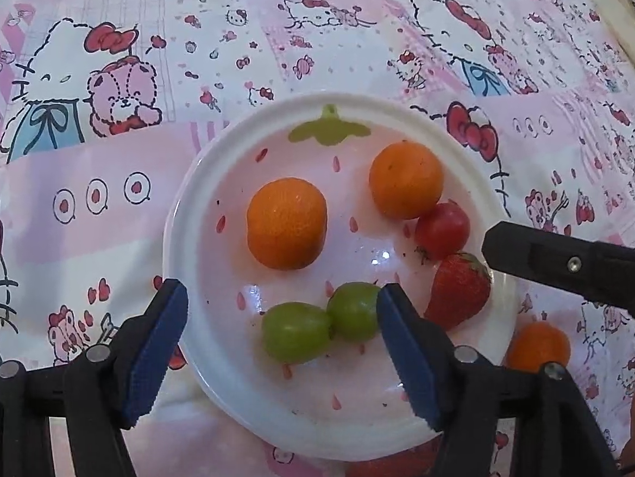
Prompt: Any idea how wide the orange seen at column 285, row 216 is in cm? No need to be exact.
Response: Something like 4 centimetres.

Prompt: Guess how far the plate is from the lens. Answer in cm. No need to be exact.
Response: 14 centimetres or so.

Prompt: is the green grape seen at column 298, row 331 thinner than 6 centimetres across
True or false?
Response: true

